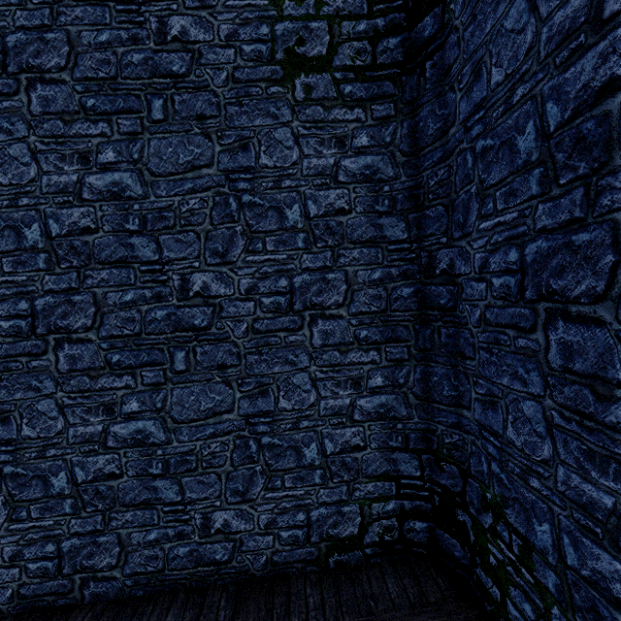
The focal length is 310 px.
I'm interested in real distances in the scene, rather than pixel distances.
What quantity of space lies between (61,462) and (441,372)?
5.42 meters

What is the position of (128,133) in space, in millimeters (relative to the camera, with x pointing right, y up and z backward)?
(-2474, 2408, -4223)

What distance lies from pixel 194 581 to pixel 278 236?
5.17 m

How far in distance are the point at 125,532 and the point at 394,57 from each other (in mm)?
7740

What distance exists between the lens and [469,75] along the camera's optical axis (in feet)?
11.2

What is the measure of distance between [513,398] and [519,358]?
0.43m

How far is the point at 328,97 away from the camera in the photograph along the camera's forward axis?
4.41 metres

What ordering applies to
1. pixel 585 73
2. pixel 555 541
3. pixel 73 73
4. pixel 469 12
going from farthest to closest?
1. pixel 73 73
2. pixel 469 12
3. pixel 555 541
4. pixel 585 73

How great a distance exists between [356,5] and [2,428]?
7.67 m

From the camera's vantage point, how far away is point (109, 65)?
4.17 metres

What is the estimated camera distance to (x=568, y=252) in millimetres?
2371

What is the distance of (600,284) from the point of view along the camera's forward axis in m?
2.15

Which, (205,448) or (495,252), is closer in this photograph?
(495,252)

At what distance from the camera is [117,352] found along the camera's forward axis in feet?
14.2

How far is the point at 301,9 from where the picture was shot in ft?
14.2

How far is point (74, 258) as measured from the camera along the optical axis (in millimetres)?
4230

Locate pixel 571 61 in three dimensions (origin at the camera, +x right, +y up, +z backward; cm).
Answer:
(188, 179, -224)

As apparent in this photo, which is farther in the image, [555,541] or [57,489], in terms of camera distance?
[57,489]

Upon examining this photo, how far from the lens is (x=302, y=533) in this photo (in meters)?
4.64

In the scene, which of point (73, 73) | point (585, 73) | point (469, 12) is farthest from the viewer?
point (73, 73)

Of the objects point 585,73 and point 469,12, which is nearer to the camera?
point 585,73

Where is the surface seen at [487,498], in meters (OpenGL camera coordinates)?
(2.07, -2.20, -3.63)

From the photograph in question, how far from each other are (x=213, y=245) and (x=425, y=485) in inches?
184
